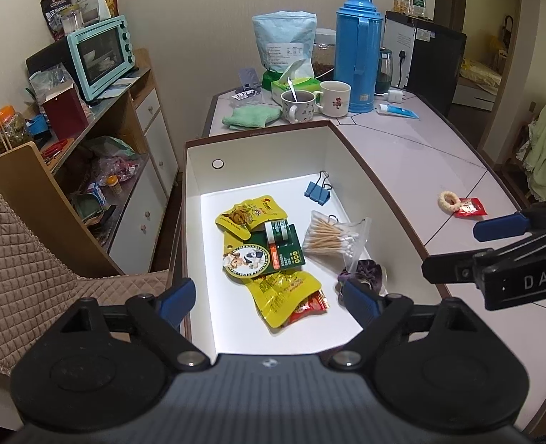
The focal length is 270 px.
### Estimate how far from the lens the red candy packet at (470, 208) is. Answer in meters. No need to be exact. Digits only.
0.42

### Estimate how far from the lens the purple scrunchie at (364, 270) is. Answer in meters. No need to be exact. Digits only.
0.33

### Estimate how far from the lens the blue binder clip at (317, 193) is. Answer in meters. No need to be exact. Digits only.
0.45

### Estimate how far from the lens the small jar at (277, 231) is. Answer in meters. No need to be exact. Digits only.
0.38

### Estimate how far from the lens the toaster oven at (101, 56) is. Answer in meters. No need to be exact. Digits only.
0.78

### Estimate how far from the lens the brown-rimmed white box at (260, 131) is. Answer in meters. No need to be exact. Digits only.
0.41

